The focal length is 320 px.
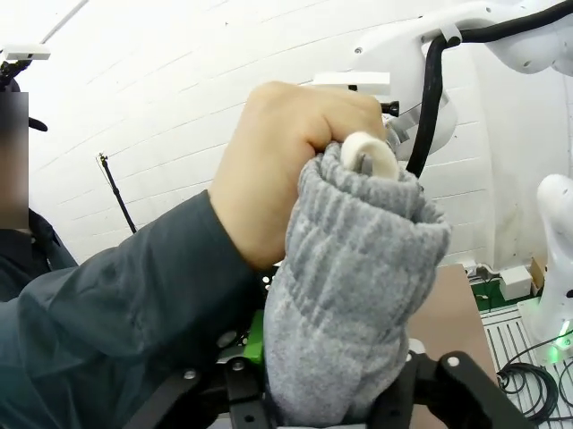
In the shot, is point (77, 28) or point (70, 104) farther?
point (70, 104)

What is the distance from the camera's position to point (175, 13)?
1.471m

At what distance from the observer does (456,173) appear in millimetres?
1507

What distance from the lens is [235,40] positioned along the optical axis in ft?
4.907

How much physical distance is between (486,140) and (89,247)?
9.773 ft

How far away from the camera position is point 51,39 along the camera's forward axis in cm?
167.0

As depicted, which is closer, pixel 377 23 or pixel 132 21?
pixel 377 23

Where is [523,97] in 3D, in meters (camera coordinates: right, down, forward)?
(1.191, -0.608, 1.227)

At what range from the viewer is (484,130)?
1.369 m

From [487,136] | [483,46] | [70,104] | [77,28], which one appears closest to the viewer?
[483,46]

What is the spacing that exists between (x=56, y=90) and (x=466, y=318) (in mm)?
2705

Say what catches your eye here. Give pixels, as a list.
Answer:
- ribbed grey fabric (359, 295)

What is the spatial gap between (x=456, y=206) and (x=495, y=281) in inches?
18.54

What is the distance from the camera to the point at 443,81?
134.3 centimetres

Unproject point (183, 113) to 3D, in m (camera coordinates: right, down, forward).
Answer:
(-0.590, -0.605, 1.734)

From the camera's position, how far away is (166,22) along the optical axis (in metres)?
1.502

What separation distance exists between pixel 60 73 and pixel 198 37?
1.192 metres

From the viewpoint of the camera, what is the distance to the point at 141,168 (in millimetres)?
1961
